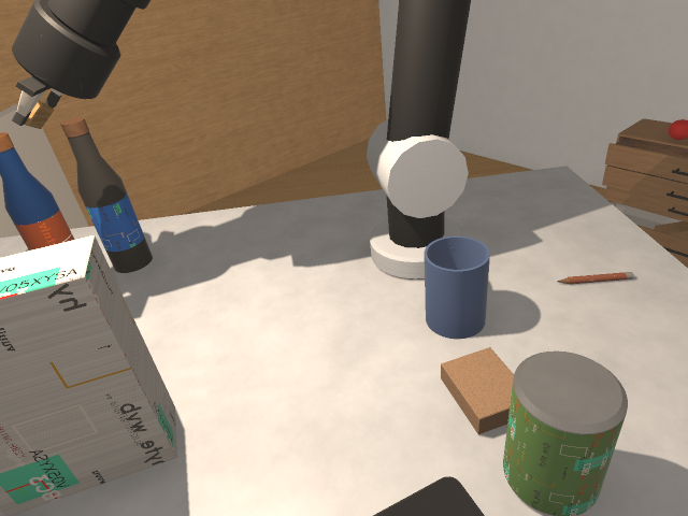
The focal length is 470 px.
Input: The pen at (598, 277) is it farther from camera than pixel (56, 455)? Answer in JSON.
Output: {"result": true}
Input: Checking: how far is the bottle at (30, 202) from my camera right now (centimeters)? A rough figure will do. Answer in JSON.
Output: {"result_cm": 64}
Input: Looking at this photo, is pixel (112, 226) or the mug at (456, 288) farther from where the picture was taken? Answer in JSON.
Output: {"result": "pixel (112, 226)"}
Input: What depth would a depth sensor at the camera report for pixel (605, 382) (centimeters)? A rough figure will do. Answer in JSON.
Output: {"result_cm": 33}
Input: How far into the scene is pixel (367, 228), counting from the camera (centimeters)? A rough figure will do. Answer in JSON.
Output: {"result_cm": 77}
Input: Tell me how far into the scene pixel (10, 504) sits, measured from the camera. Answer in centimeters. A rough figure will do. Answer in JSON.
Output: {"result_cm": 41}
